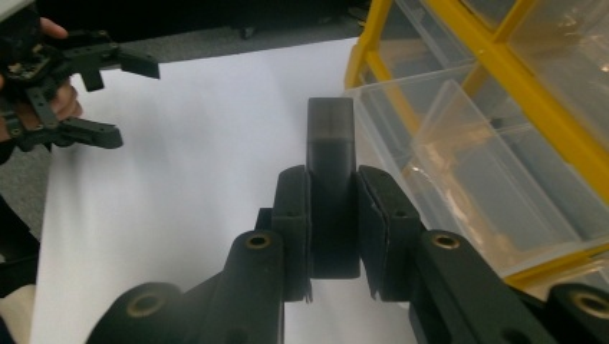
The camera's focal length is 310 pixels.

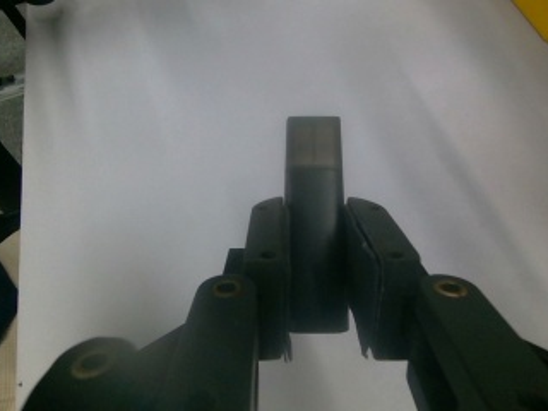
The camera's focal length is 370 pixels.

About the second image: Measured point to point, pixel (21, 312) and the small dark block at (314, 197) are 186 mm apart.
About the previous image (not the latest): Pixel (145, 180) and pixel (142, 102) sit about 124 mm from each other.
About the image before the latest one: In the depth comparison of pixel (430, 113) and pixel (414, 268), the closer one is pixel (414, 268).
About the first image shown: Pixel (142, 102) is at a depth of 419 mm.
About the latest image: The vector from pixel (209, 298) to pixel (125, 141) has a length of 204 mm.
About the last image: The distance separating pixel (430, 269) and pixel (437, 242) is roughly 16 mm.
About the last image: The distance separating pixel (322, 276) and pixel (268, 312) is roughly 25 mm.
